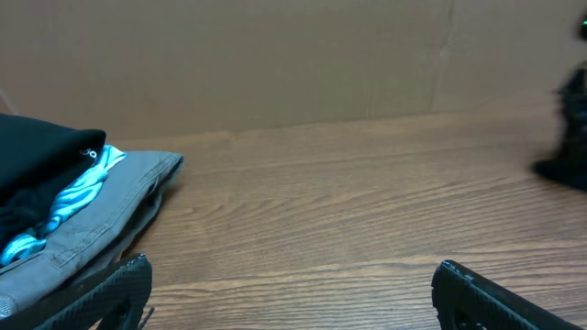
**Question:** What is the distance that the fingertips are from the black garment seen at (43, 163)?
A. 96 mm B. 173 mm C. 309 mm
**Answer:** C

